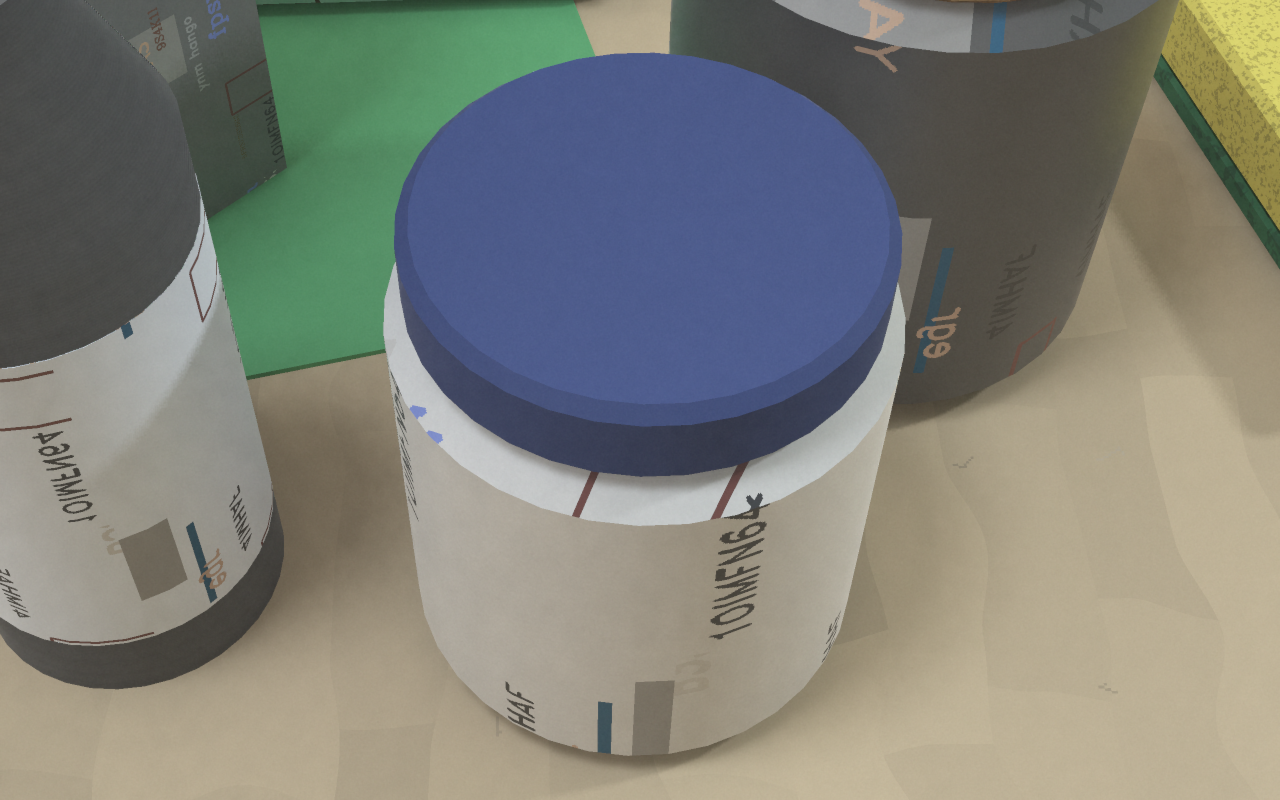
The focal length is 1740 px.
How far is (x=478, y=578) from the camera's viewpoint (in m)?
0.259

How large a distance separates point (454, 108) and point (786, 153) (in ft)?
0.507

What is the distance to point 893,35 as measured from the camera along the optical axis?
263 millimetres

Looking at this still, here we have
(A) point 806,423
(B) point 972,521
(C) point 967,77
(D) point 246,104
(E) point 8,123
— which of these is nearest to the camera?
(E) point 8,123

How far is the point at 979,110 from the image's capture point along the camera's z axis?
27.2cm

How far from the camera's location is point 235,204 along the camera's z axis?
1.203ft

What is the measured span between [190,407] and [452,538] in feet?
0.142

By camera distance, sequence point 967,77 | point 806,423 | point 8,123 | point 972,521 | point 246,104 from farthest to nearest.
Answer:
point 246,104
point 972,521
point 967,77
point 806,423
point 8,123

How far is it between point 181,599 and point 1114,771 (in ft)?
0.518

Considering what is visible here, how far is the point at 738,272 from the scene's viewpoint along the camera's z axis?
234mm

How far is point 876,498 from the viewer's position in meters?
0.326

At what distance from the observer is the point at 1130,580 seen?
0.317m

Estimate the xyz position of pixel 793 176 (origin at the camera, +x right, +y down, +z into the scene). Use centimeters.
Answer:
(2.2, -3.1, 24.5)

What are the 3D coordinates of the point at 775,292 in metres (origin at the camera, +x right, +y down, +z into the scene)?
(0.018, -0.014, 0.232)

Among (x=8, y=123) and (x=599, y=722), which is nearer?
(x=8, y=123)

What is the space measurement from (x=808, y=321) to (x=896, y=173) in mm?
64

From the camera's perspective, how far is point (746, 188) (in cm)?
24.3

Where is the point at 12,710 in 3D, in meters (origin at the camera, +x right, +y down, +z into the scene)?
(-0.106, 0.053, 0.295)

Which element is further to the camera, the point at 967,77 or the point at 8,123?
the point at 967,77

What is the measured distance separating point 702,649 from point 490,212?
0.073 m

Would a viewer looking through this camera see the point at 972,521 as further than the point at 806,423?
Yes

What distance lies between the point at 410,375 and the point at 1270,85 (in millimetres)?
209

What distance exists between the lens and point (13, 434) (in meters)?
0.240
